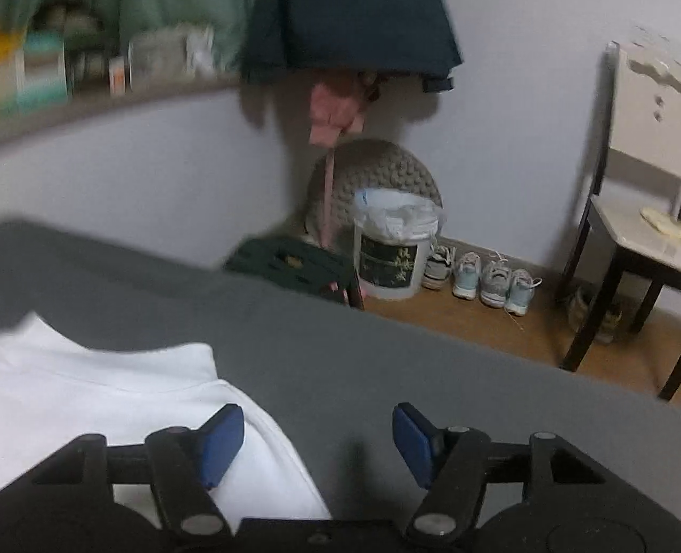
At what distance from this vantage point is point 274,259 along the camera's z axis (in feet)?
3.298

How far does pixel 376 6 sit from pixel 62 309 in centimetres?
95.5

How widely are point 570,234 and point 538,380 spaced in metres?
1.178

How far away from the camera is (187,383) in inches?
7.80

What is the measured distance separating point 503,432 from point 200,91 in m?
0.982

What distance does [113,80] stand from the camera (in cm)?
82.7

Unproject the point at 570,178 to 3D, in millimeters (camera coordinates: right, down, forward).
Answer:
(752, -336, 1111)

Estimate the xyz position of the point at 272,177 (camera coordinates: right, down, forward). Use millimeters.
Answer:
(-224, -332, 1280)

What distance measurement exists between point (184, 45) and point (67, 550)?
3.710ft

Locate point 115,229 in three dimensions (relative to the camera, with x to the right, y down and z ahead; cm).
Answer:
(-47.0, -10.9, 73.7)

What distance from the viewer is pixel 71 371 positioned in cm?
20.0

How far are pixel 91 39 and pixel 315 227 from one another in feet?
3.379

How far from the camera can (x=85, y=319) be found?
24.6 centimetres

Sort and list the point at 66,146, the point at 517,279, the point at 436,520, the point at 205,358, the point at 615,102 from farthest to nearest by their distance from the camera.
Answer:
the point at 517,279 → the point at 615,102 → the point at 66,146 → the point at 205,358 → the point at 436,520

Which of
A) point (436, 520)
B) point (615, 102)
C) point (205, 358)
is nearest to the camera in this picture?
point (436, 520)

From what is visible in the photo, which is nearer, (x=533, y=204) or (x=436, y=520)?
(x=436, y=520)

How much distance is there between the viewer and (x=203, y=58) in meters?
0.881

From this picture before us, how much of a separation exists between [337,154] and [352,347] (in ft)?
3.839

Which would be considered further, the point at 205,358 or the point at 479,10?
the point at 479,10

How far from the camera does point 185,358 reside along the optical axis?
0.217 m

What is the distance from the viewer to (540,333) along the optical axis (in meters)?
1.136

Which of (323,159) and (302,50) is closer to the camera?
(302,50)

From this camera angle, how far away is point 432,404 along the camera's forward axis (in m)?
0.208
